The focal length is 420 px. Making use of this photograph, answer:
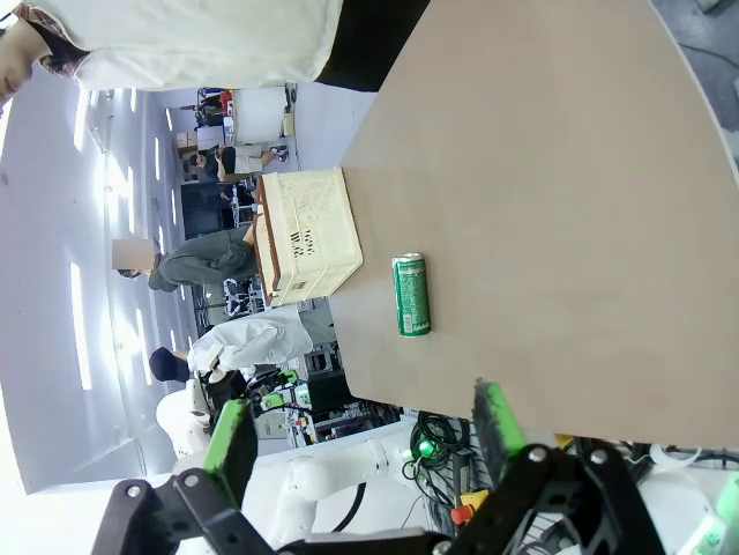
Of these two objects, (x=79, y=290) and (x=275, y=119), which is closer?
(x=79, y=290)

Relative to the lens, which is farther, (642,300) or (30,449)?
(30,449)

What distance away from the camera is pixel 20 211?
1967mm

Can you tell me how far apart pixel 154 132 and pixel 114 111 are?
0.77 meters

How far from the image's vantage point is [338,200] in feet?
3.16

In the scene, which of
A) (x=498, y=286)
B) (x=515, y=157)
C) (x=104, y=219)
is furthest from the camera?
(x=104, y=219)

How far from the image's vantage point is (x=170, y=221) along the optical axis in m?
5.27

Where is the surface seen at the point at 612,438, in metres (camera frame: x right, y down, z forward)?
(0.246, 0.153, 0.348)

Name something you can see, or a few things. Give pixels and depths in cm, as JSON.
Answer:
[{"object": "can", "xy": [411, 295], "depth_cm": 67.4}]

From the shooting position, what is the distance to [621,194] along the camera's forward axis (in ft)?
1.01

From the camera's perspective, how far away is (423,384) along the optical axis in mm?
753

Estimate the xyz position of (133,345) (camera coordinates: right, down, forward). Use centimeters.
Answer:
(-280.2, 68.7, 431.5)

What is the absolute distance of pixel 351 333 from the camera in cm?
113.8

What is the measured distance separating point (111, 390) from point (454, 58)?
13.206ft

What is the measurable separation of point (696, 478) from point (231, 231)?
221.1cm

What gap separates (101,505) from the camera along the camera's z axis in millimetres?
1512

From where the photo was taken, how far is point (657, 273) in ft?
0.94

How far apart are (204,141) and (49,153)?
2.66 m
